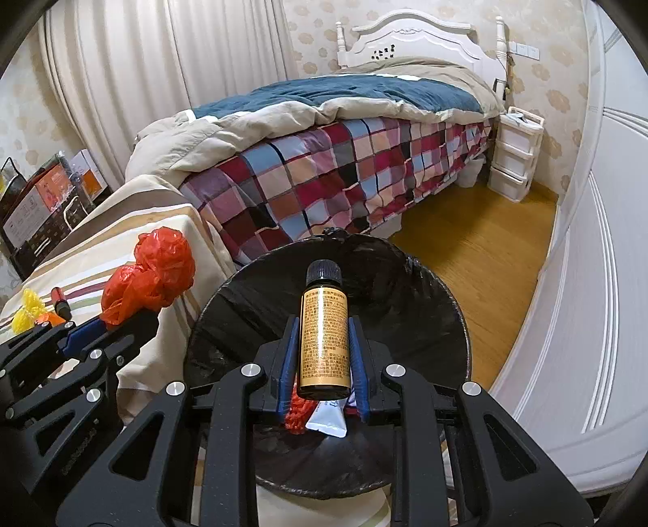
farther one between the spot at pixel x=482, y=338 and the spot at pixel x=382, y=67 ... The spot at pixel x=382, y=67.
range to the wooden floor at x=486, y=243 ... 101.0cm.
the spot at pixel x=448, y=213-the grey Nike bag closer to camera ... Not in frame.
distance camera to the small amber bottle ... 10.4cm.
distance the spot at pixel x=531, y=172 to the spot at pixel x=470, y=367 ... 164.9cm.
